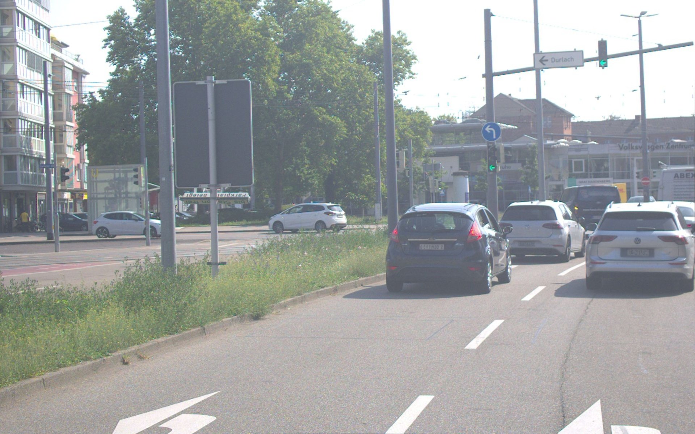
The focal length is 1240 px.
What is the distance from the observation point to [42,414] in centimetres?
888

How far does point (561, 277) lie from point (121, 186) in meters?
56.4

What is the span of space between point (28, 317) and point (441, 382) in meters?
4.30

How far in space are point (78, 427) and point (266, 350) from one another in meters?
4.37

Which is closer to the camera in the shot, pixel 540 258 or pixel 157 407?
pixel 157 407

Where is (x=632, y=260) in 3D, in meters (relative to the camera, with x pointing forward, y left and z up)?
(19.30, -4.47, -0.74)

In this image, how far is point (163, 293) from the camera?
13.4 meters

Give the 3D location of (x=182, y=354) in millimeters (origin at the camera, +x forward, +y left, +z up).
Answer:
(12267, 1611, -1395)

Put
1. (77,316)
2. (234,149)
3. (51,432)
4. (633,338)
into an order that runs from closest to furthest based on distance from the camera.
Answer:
(51,432) → (77,316) → (633,338) → (234,149)

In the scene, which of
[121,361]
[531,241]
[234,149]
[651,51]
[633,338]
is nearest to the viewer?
[121,361]

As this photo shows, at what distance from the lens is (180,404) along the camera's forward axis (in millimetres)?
9539

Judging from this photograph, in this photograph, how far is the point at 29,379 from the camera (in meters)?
9.84

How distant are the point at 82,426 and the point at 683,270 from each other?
1273cm

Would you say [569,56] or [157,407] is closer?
[157,407]

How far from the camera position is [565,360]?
11848 millimetres

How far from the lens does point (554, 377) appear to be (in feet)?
35.1

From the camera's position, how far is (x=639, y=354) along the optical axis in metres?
12.1

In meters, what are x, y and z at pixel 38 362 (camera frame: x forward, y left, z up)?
(9.88, 2.44, -1.19)

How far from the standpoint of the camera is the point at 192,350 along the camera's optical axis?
41.3ft

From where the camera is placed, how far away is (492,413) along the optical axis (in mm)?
8803

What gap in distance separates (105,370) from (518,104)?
27.9 metres

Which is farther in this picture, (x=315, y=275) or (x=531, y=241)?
(x=531, y=241)

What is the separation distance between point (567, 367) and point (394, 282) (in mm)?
8542
